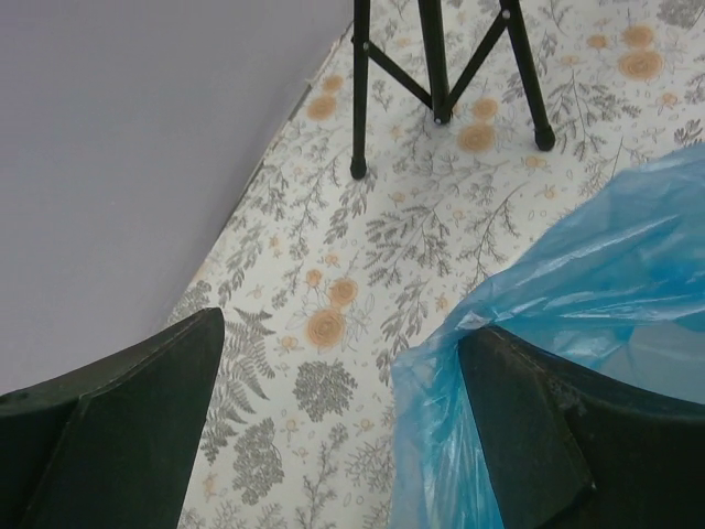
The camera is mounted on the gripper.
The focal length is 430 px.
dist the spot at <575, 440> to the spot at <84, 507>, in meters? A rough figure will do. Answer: 0.09 m
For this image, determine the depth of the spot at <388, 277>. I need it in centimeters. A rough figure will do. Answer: 44 cm
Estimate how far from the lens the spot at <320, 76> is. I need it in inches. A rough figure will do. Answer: 23 in
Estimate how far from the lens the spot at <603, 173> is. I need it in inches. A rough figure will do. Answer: 16 in
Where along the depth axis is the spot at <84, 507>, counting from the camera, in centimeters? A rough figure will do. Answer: 7 cm
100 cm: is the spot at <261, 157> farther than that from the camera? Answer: no
